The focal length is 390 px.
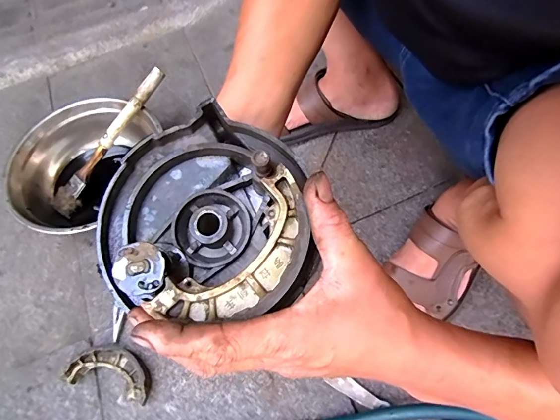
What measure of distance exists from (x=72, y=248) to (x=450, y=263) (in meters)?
0.552

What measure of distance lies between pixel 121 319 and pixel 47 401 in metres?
0.133

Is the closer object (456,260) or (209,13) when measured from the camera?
(456,260)

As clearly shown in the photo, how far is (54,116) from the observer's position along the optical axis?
0.644m

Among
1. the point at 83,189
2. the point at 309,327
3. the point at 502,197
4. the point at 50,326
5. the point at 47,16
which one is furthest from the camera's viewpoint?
the point at 47,16

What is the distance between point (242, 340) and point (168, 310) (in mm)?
54

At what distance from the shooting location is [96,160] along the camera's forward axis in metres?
0.626

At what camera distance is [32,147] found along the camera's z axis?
63.1 cm

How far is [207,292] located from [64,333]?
0.431 meters

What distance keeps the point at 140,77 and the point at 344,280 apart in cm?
72.7

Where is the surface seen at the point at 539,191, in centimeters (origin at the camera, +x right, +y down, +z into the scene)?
(10.9, -0.8, 16.6)

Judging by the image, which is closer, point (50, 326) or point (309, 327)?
point (309, 327)

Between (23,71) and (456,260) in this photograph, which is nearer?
(456,260)

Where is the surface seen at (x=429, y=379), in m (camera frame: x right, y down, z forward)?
(0.087, 0.099, 0.229)

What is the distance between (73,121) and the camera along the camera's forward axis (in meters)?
0.660

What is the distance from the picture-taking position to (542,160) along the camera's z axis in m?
0.168

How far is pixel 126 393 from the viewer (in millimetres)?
496

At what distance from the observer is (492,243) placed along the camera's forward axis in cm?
19.3

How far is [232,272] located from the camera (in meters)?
0.268

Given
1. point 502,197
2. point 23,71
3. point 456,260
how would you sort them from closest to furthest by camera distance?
point 502,197, point 456,260, point 23,71

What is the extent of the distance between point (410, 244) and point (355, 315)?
309mm

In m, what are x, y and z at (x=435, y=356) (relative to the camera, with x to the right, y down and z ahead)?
(0.088, 0.083, 0.223)

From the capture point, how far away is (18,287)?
583 millimetres
